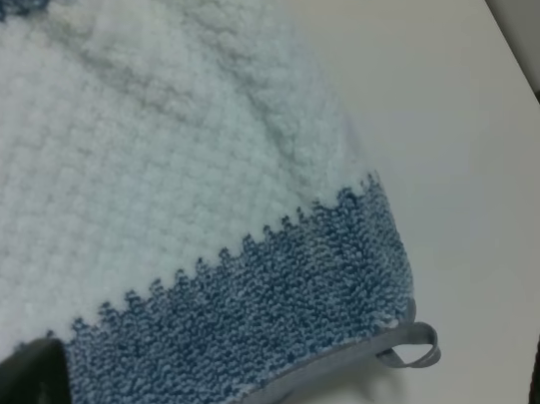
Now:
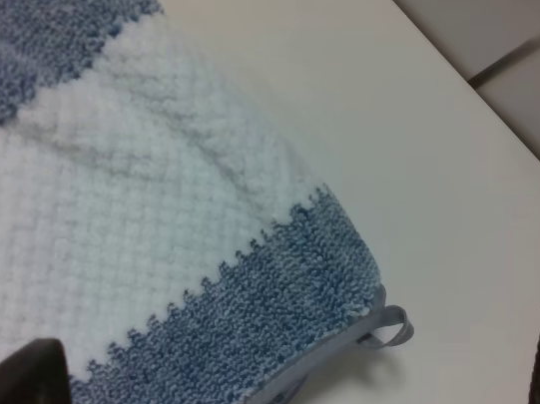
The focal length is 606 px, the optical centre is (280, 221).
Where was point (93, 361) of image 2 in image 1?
[79, 319]
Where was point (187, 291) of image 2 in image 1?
[201, 260]
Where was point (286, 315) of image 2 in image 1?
[306, 310]
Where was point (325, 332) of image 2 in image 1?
[346, 338]
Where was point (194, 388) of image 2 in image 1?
[189, 373]
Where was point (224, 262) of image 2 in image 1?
[249, 235]
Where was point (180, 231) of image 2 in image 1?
[207, 189]
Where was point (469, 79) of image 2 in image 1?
[538, 91]
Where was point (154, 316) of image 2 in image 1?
[159, 281]
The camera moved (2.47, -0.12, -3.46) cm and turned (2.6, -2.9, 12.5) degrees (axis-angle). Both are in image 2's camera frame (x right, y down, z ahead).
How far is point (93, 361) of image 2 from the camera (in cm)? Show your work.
Match in image 1: (79, 319)
Lens distortion: small
Corrected for the turn = (79, 319) rotated by (-2.6, 2.9, -12.5) degrees = (139, 383)
Shift in x = 139 - 93 = 46 px
Pixels from centre = 139 - 280 = -141 px
Depth = (focal length * move right - pixels from centre * move ahead) / shift = (606 * 2.47 - (-141) * (-3.46)) / 46 = (1496.82 - 487.86) / 46 = 1008.96 / 46 = 21.9 cm
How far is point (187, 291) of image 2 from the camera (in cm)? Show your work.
Match in image 1: (201, 260)
Lens distortion: small
Corrected for the turn = (201, 260) rotated by (-2.6, 2.9, -12.5) degrees = (245, 300)
Shift in x = 245 - 187 = 58 px
Pixels from centre = 245 - 280 = -35 px
Depth = (focal length * move right - pixels from centre * move ahead) / shift = (606 * 2.47 - (-35) * (-3.46)) / 58 = (1496.82 - 121.1) / 58 = 1375.72 / 58 = 23.7 cm
